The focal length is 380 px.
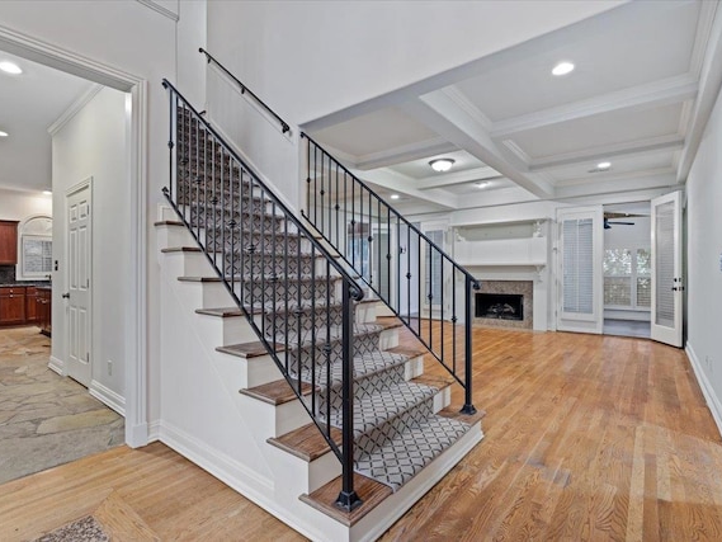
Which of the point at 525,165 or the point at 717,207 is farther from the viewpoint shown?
the point at 525,165

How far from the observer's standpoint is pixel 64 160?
425 cm

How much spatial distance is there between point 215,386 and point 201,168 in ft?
7.56

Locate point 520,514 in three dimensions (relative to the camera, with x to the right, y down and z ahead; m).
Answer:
(0.77, 1.18, 1.86)

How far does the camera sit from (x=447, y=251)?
8694mm

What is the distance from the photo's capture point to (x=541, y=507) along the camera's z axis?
192 centimetres

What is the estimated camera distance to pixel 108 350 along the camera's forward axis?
3.34 m

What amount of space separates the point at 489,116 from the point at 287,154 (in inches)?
86.2

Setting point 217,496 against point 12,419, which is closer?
point 217,496

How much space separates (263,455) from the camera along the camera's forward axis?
1.89 metres

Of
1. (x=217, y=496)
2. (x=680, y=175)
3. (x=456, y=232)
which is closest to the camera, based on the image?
(x=217, y=496)

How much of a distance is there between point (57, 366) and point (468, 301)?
15.5 feet

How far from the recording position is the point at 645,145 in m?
4.80

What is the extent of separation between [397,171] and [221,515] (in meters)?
5.63

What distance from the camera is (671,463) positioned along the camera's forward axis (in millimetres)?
2357

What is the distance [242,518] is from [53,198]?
15.3 feet

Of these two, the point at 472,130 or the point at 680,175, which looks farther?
the point at 680,175

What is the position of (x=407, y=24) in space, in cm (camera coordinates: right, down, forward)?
(29, -155, 240)

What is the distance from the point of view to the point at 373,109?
2.75m

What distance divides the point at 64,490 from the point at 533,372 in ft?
13.9

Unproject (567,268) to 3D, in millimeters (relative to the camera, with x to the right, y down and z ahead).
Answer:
(3862, -48, 7238)

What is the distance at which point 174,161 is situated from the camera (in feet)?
9.09

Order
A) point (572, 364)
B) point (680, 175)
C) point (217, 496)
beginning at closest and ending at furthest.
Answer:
point (217, 496) < point (572, 364) < point (680, 175)
